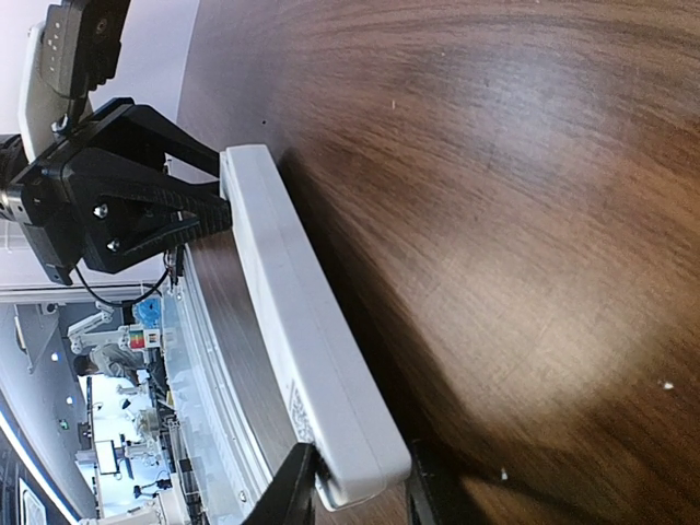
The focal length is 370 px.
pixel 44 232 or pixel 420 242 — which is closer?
pixel 420 242

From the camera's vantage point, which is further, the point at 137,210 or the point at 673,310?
the point at 137,210

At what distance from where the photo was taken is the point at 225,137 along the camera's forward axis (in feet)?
0.822

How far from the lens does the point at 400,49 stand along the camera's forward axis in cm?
9.3

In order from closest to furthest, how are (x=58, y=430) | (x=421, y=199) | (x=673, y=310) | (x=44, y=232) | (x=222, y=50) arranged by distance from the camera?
(x=673, y=310) < (x=421, y=199) < (x=44, y=232) < (x=222, y=50) < (x=58, y=430)

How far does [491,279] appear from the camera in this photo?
0.243 ft

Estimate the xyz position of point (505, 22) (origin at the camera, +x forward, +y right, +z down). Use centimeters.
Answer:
(6.5, 3.3, -5.2)

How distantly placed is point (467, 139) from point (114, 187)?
0.140m

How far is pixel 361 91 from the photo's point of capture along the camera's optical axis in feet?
0.360

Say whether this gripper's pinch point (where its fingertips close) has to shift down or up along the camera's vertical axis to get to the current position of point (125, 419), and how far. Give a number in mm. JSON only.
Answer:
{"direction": "down", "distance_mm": 1464}

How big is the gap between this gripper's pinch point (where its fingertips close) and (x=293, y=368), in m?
0.032

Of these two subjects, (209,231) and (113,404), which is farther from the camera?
(113,404)

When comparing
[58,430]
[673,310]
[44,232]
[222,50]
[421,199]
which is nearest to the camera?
[673,310]

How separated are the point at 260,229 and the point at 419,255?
58 millimetres

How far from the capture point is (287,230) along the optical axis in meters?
0.124

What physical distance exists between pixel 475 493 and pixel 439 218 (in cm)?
6.9

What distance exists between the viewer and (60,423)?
2.567m

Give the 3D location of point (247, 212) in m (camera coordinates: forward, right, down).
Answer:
(0.128, -0.039, -0.017)

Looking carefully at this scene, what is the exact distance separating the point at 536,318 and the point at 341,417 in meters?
0.050

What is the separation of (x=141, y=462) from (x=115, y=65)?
11.832 feet

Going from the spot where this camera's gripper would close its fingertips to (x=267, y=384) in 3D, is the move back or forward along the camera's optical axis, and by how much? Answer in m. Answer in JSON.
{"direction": "forward", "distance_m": 0.103}

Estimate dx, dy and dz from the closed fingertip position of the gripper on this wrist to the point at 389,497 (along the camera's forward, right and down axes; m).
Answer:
(0.013, 0.010, 0.023)

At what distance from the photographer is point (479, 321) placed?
0.077 meters

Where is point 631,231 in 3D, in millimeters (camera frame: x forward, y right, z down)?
(49, 45, -5)

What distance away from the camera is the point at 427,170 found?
0.291ft

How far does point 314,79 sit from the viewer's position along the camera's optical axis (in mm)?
136
